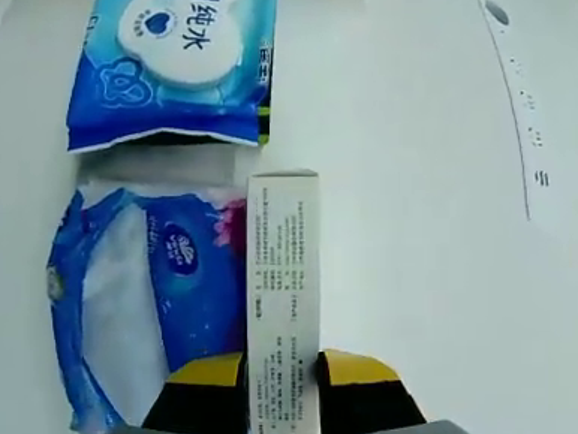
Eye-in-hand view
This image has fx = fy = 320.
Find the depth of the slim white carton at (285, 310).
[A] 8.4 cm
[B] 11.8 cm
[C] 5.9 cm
[B] 11.8 cm
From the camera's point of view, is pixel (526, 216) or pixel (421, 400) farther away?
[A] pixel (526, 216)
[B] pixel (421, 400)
[A] pixel (526, 216)
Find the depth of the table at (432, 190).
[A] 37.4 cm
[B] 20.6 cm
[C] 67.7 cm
[B] 20.6 cm
